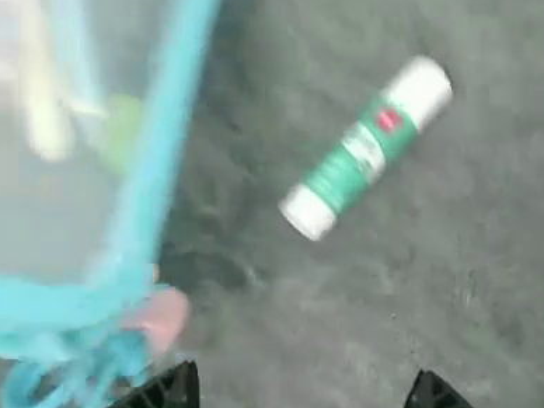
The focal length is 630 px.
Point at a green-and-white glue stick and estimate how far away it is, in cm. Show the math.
Position in the image: (412, 100)
Edges: (296, 226), (440, 68)
Size in the image = sqrt((440 - 296)**2 + (226 - 68)**2) = 214 px
True size ~ 9.6 cm
Depth = focal length * true size / size in the image = 630 * 9.6 / 214 = 28.3 cm
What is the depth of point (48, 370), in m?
0.259
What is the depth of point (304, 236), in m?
0.269
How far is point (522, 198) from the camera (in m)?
0.273
